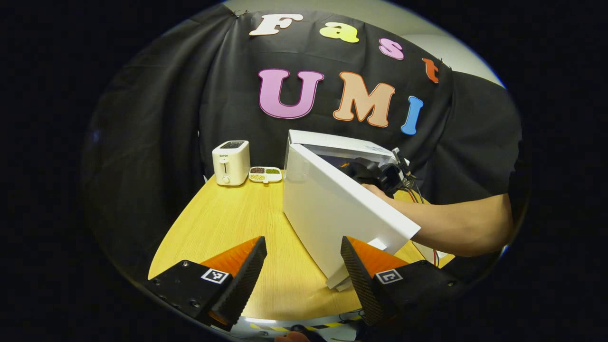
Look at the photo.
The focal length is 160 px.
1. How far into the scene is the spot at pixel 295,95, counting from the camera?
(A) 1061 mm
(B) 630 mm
B
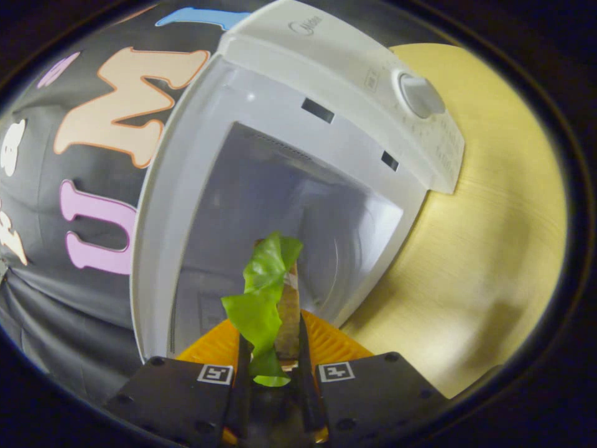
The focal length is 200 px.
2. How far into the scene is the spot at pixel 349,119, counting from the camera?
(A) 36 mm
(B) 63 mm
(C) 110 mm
C
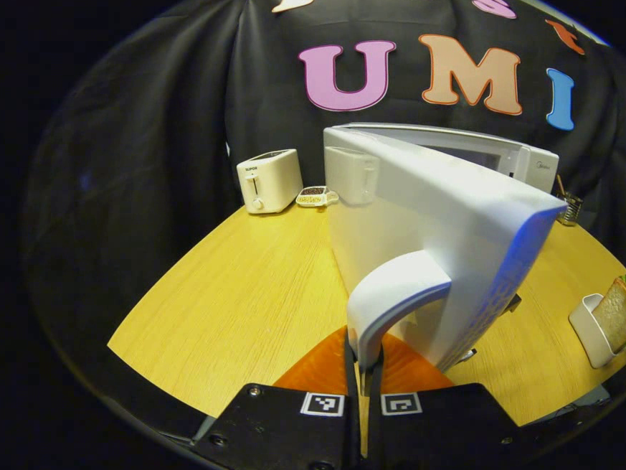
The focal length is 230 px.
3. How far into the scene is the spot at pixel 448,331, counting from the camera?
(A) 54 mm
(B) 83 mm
B
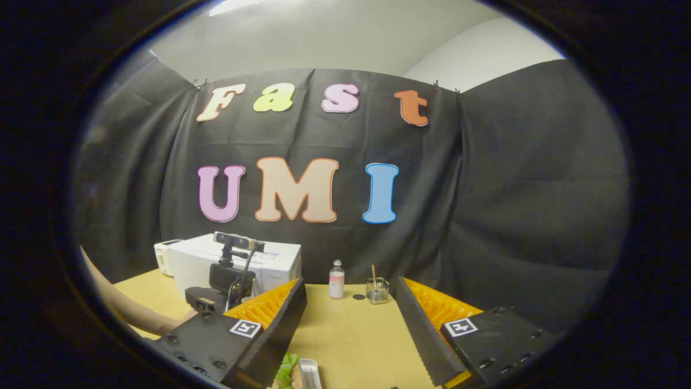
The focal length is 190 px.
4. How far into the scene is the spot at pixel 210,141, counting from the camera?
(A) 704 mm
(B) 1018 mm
A
